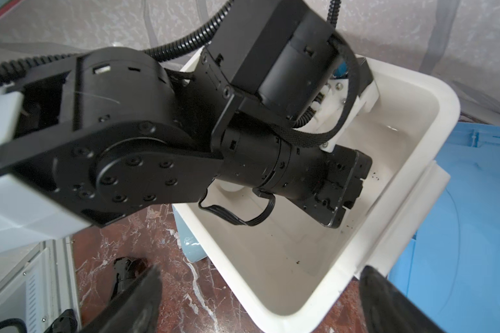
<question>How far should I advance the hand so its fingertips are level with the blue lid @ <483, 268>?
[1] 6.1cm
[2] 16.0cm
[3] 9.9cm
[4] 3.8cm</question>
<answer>[3]</answer>
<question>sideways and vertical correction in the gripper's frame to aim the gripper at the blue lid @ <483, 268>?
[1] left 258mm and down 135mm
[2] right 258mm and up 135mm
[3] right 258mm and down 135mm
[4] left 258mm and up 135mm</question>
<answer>[3]</answer>
